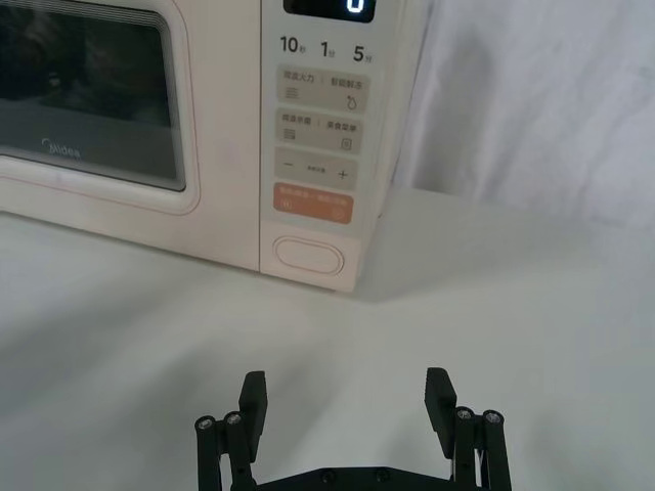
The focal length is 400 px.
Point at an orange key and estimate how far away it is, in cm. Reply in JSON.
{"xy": [314, 203], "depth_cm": 29.4}
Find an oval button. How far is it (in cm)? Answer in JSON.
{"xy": [308, 256], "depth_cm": 32.1}
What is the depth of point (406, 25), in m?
0.24
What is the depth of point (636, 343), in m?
0.34
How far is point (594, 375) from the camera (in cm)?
30.4
